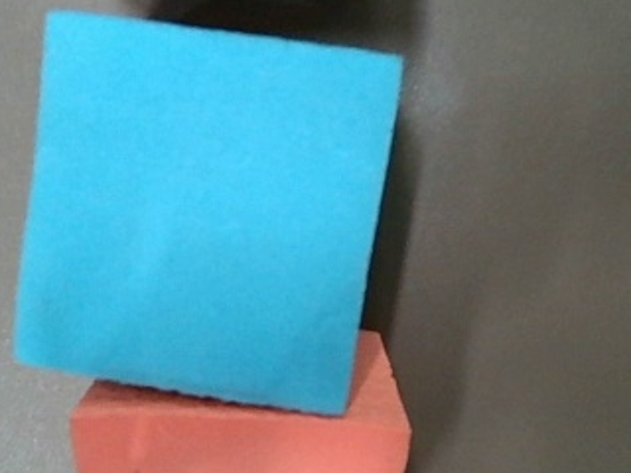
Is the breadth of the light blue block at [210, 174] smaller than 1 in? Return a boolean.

False

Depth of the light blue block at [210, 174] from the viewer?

Depth: 13 cm.

